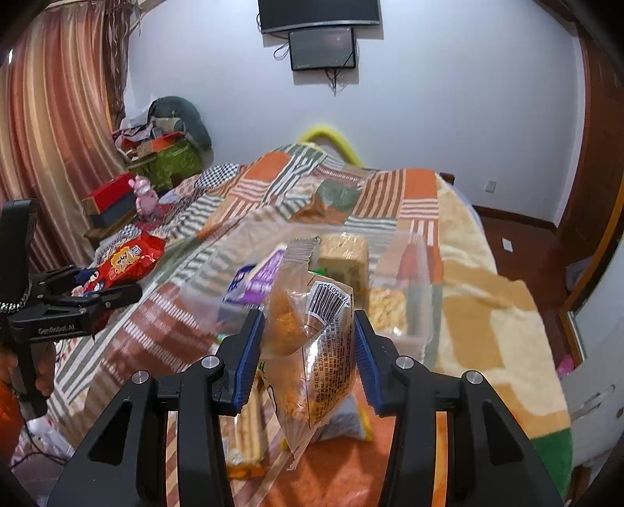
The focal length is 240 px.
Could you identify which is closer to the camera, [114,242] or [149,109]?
[114,242]

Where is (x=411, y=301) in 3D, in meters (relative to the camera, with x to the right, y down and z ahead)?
(0.132, 0.053, 0.277)

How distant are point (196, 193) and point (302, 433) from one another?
116.7cm

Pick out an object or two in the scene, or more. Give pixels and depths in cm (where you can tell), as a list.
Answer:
- patchwork quilt [273,183]: 72.6 cm
- clear snack pouch [312,351]
- striped wafer pack [250,425]: 16.0 cm
- purple packet [265,277]: 23.2 cm
- tan block-shaped pack [345,254]: 25.5 cm

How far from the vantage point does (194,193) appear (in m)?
1.064

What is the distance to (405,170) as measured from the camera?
0.688 m

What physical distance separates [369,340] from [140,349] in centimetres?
33.8

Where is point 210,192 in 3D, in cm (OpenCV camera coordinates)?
(-31.1, -21.8, 73.2)

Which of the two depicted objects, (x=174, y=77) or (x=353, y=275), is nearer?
(x=353, y=275)

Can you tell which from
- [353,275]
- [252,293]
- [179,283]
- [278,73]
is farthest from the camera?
[278,73]

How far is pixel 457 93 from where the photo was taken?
101.5 centimetres

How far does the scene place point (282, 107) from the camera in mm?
1377

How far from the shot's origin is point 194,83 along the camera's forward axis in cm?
131.2

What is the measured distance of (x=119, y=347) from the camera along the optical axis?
266 mm

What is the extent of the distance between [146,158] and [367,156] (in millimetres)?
1530

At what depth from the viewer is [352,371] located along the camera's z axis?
10.4 centimetres

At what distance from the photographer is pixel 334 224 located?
56.4cm

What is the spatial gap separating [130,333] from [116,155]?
1777mm
